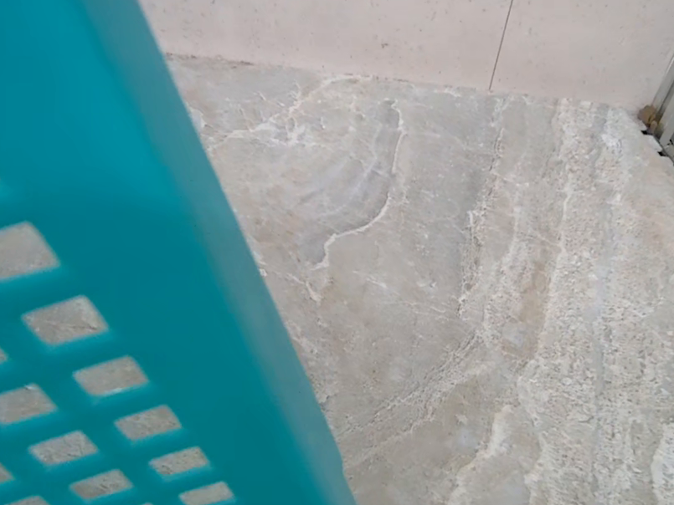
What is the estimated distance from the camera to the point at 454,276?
0.258m

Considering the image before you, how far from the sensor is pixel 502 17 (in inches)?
15.72

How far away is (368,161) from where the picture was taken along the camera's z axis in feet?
1.064

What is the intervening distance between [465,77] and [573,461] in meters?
0.301

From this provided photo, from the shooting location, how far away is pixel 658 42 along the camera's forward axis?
1.340 ft

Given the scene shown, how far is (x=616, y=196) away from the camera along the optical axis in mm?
321

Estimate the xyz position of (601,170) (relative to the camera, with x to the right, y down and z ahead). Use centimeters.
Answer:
(16.8, -4.7, 34.1)

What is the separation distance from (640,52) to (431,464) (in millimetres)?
363

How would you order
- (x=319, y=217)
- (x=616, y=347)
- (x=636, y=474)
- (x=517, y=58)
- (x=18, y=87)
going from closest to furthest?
(x=18, y=87)
(x=636, y=474)
(x=616, y=347)
(x=319, y=217)
(x=517, y=58)

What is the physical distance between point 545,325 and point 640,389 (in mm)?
46

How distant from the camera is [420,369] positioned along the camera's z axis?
217mm

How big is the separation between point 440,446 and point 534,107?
278mm

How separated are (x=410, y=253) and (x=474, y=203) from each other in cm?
5.8

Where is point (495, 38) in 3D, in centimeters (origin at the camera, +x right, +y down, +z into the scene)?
(11.6, -14.1, 40.7)

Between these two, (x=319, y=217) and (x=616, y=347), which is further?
(x=319, y=217)

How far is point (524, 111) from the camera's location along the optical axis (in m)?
0.388

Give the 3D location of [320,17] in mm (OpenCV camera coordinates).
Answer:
(-7, -144, 400)

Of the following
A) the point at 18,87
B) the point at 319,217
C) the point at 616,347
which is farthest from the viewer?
the point at 319,217

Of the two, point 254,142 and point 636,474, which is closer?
point 636,474

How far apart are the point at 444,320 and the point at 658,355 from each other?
98mm

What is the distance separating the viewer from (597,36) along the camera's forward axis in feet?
1.329

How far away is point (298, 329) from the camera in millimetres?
227

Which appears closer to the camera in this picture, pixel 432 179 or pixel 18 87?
pixel 18 87
